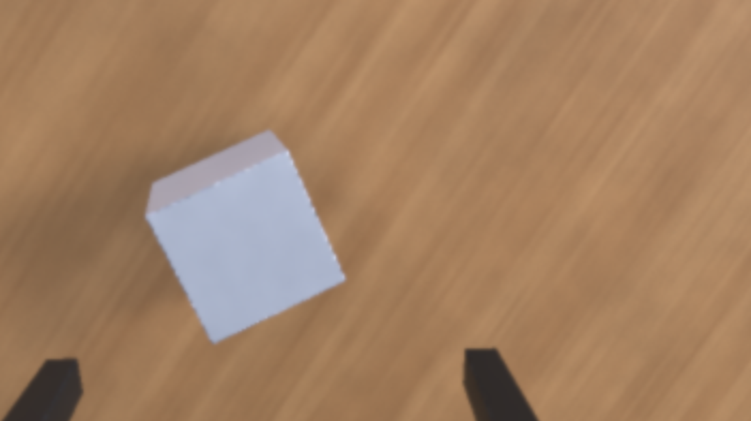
<question>Relative to the gripper, how far over to the left or right is the cube at pixel 242,236? In mm, please.</question>
<answer>7 left</answer>
<question>How far ahead of your fingertips is the cube at pixel 242,236, counting only the way the gripper faces? In mm, please.</question>
<answer>20</answer>
<question>How much up or down, in tool terms, separates the jaws' aim from the cube at pixel 242,236? In mm, please.</question>
<answer>23 up</answer>
